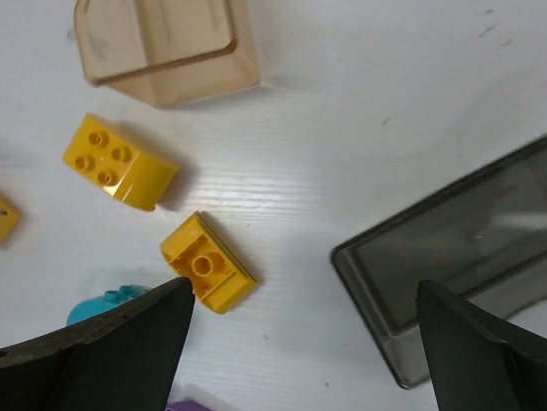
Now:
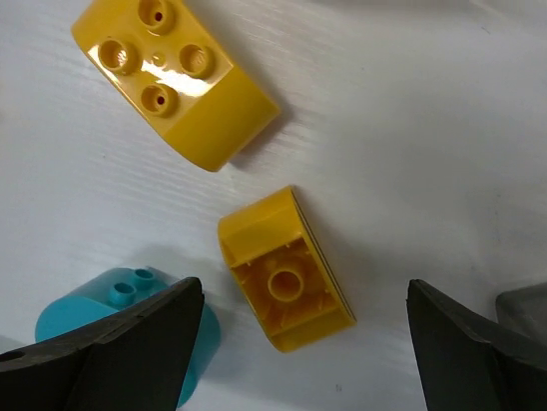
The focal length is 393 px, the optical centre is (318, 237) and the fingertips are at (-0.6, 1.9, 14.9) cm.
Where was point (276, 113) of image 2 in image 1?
[174, 171]
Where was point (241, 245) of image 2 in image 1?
[172, 249]
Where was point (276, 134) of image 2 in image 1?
[184, 185]
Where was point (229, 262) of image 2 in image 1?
[167, 260]
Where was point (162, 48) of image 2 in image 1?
[103, 153]
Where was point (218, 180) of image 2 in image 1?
[157, 219]
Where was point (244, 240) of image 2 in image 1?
[173, 246]
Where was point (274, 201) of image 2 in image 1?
[188, 221]
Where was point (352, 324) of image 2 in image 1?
[258, 285]
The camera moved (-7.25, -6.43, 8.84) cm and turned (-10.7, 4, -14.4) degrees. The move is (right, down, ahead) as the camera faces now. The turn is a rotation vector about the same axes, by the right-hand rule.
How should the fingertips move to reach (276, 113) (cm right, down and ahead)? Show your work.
Match in image 1: (174, 171)
Lens distortion: small
Corrected for the turn = (174, 171) rotated by (10.7, -4, 14.4) degrees = (165, 48)
Shift in x = 165 − 276 = -111 px
Pixels from centre = 165 − 318 = -153 px
Depth = (focal length × move right − pixels from centre × move ahead) ÷ shift = (393 × (-7.25) − (-153) × 8.84) ÷ (-111) = (-2849.25 − (-1352.52)) ÷ (-111) = -1496.73 ÷ (-111) = 13.5 cm
Right of the camera = (x − centre x) × depth ÷ focal length = (276 − 318) × 13.5 ÷ 393 = -1.4 cm
Down from the camera = (y − centre y) × depth ÷ focal length = (113 − 237) × 13.5 ÷ 393 = -4.3 cm
From the fingertips = (right, down, depth) − fingertips = (-1.4, -4.3, 13.5) − (-0.6, 1.9, 14.9) = (-0.8, -6.2, -1.4) cm
If I closed now, would that point be between the fingertips? no
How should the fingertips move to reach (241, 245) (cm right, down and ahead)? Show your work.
Match in image 1: (172, 249)
Lens distortion: small
Corrected for the turn = (172, 249) rotated by (10.7, -4, 14.4) degrees = (148, 133)
Shift in y = 133 − 245 = -112 px
Pixels from centre = 133 − 237 = -104 px
Depth = (focal length × move down − pixels from centre × move ahead) ÷ shift = (393 × (-6.43) − (-104) × 8.84) ÷ (-112) = (-2526.99 − (-919.36)) ÷ (-112) = -1607.63 ÷ (-112) = 14.4 cm
Right of the camera = (x − centre x) × depth ÷ focal length = (241 − 318) × 14.4 ÷ 393 = -2.8 cm
Down from the camera = (y − centre y) × depth ÷ focal length = (245 − 237) × 14.4 ÷ 393 = 0.3 cm
From the fingertips = (right, down, depth) − fingertips = (-2.8, 0.3, 14.4) − (-0.6, 1.9, 14.9) = (-2.2, -1.6, -0.5) cm
If I closed now, would that point be between the fingertips? maybe
